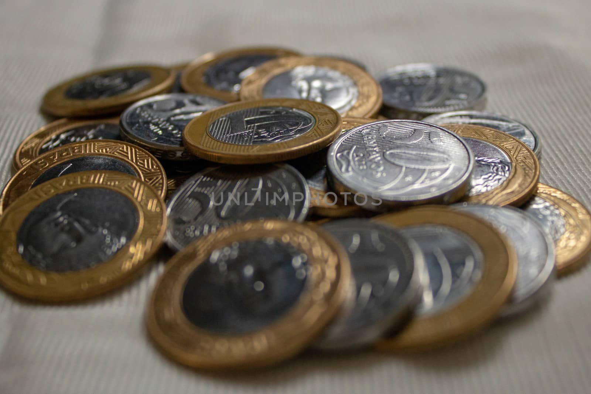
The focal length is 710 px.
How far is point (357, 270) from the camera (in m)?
0.094
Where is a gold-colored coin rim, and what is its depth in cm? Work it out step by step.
Pixel: (258, 341)
Opposite edges: (151, 335), (348, 266)
Apparent size = sqrt((348 - 151)^2 + (335 - 266)^2) = 209 px
Real size ≈ 2.6 cm
Depth = focal length * real size / apparent size = 710 * 2.6 / 209 = 8.8 cm
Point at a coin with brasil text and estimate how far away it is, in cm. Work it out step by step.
Pixel: (249, 296)
Opposite edges: (147, 329), (348, 260)
Apparent size = sqrt((348 - 147)^2 + (329 - 260)^2) = 213 px
Real size ≈ 2.7 cm
Depth = focal length * real size / apparent size = 710 * 2.7 / 213 = 9.0 cm
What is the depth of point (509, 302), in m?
0.092
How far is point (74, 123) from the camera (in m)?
0.141
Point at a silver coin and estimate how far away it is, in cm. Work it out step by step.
Pixel: (399, 164)
Opposite edges: (328, 164), (472, 165)
Apparent size = sqrt((472 - 328)^2 + (165 - 164)^2) = 144 px
Real size ≈ 2.2 cm
Depth = focal length * real size / apparent size = 710 * 2.2 / 144 = 10.8 cm
